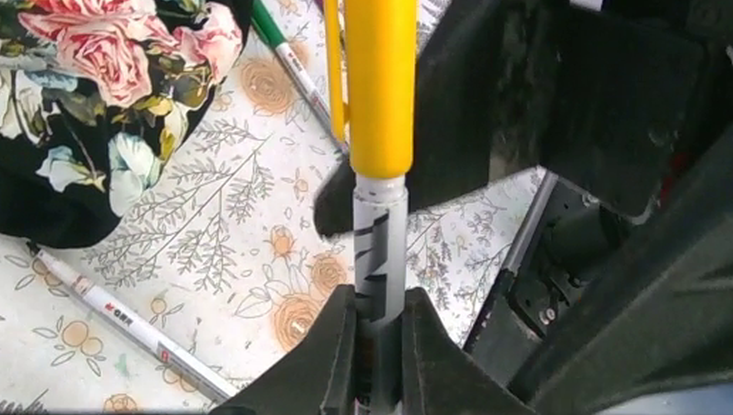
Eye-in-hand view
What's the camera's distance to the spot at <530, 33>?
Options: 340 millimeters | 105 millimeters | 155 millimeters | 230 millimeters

155 millimeters

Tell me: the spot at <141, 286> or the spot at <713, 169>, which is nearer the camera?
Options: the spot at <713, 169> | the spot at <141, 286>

the spot at <713, 169>

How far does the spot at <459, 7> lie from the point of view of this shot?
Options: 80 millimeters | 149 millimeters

149 millimeters

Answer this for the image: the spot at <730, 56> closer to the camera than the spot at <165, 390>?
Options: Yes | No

Yes

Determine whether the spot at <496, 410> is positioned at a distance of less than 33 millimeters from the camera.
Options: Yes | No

No

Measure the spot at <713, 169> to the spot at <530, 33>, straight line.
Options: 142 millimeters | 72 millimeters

72 millimeters

